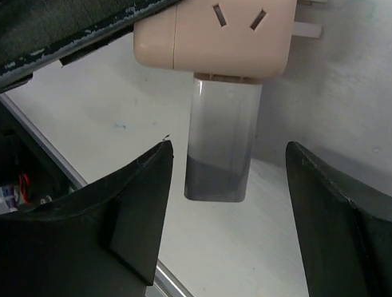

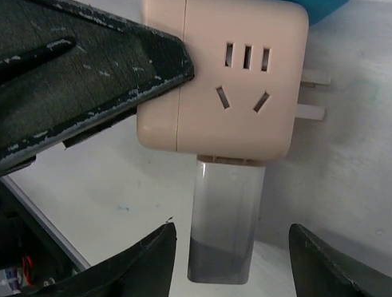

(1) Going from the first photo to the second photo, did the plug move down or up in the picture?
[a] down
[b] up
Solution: [a] down
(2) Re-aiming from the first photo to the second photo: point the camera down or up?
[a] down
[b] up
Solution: [b] up
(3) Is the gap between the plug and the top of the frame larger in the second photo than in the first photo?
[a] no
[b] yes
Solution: [b] yes
